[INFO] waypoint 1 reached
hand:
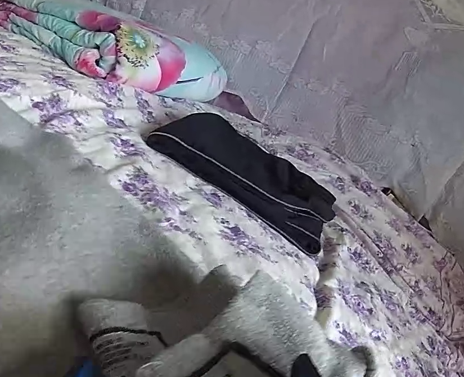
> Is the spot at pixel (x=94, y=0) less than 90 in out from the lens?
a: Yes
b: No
a
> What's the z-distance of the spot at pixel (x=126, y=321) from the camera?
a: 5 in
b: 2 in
a
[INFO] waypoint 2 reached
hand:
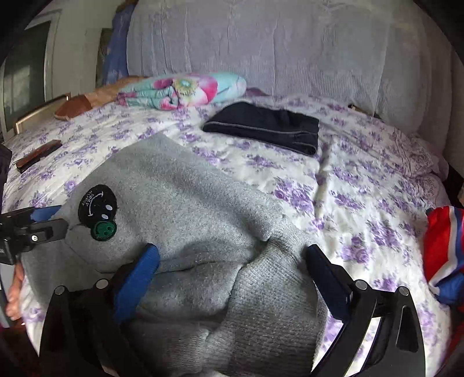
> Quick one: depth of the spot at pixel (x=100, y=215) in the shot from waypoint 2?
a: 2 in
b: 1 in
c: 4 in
c
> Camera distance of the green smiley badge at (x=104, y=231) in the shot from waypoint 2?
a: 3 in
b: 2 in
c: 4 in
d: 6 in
c
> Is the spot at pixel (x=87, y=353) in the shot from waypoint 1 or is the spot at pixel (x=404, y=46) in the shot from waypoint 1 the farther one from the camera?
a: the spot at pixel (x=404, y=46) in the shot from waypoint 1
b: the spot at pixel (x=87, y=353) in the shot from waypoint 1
a
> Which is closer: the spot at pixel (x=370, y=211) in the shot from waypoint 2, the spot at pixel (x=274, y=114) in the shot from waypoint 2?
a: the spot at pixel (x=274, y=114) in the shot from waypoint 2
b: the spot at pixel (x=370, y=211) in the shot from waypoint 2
b
